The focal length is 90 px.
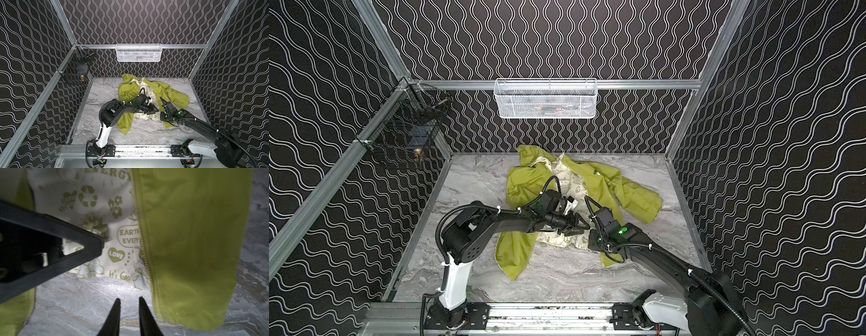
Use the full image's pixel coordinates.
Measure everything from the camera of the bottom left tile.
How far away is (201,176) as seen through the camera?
0.379ft

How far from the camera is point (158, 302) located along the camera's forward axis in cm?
15.0

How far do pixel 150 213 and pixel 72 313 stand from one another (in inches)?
9.60

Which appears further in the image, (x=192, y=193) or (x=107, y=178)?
(x=107, y=178)

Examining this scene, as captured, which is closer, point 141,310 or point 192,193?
point 141,310

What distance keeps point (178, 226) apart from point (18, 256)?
0.16 metres

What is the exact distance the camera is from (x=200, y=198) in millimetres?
119

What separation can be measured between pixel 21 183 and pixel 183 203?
0.878 feet

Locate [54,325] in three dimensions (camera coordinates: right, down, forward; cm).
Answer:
(-17.5, 16.5, 21.9)

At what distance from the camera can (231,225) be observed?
118 millimetres

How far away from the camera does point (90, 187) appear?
14.9cm

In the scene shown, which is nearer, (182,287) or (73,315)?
(182,287)

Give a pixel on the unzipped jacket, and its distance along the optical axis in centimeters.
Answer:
(189, 240), 13.1 centimeters

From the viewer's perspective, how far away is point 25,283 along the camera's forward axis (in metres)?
0.07

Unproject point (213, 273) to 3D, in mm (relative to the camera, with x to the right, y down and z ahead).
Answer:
(115, 31, 130)

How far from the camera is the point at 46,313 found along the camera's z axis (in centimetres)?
22.1

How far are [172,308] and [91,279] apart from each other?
14.8cm

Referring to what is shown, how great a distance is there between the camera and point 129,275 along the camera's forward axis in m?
0.16
